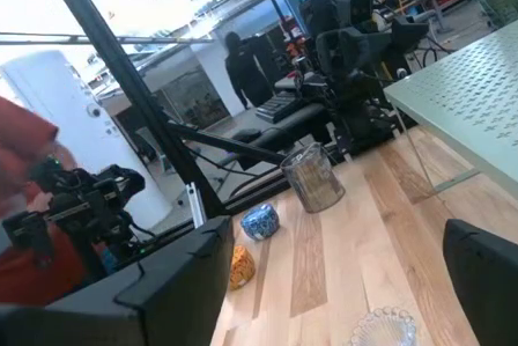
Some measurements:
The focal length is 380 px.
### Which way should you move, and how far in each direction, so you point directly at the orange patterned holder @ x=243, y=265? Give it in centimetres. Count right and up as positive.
-9.9, -25.8

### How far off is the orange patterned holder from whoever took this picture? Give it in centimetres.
53.2

